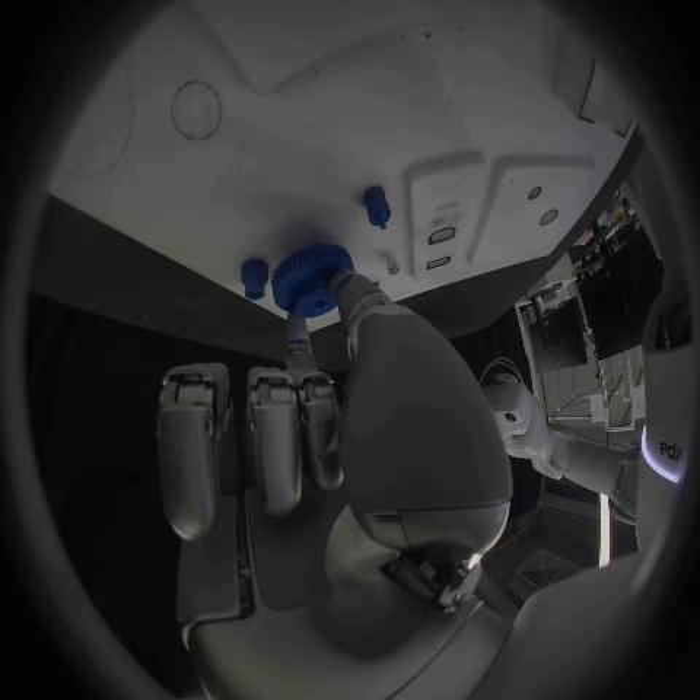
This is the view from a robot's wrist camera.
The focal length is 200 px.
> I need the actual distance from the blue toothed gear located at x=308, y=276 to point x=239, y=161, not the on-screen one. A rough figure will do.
about 0.08 m
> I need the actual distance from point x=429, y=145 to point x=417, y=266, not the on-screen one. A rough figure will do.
about 0.10 m
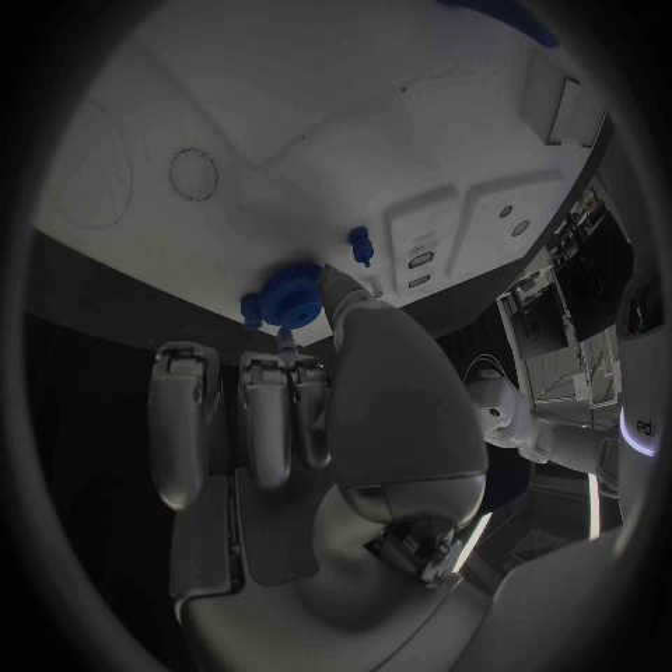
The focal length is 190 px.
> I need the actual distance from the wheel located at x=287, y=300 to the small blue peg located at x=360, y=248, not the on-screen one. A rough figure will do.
about 0.06 m
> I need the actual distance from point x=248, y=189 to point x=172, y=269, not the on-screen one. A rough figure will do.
about 0.07 m
